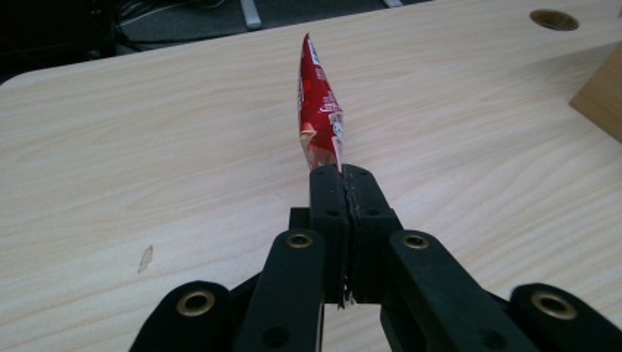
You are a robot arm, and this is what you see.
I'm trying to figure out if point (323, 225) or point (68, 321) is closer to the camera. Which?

Point (323, 225)

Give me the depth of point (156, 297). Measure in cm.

About 16.7 centimetres

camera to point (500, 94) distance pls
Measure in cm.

About 27.2 centimetres

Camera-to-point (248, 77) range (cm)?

About 28.4 centimetres

